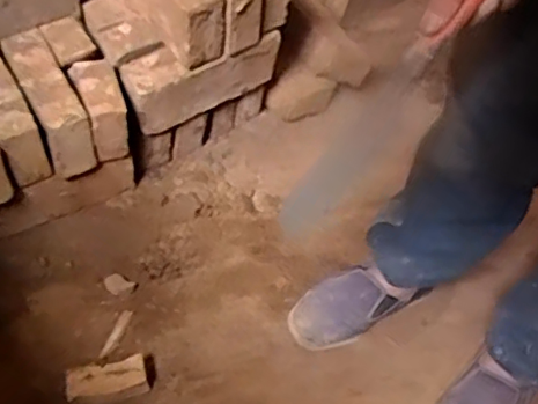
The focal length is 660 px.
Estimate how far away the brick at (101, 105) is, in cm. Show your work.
Edges: (87, 60), (122, 158)
Physical span ≈ 15.0 cm
Span in the image = sqrt((122 - 87)^2 + (158 - 60)^2) = 104 px
Depth = focal length * physical span / span in the image = 660 * 15.0 / 104 = 95.2 cm
